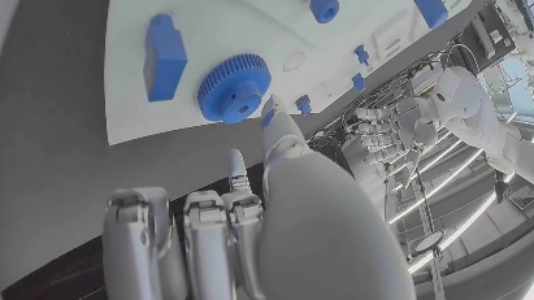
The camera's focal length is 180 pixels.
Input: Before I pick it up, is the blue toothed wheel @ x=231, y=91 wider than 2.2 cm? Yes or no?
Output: yes
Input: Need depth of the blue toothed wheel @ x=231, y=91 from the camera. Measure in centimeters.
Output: Roughly 11.6 cm from the viewpoint.
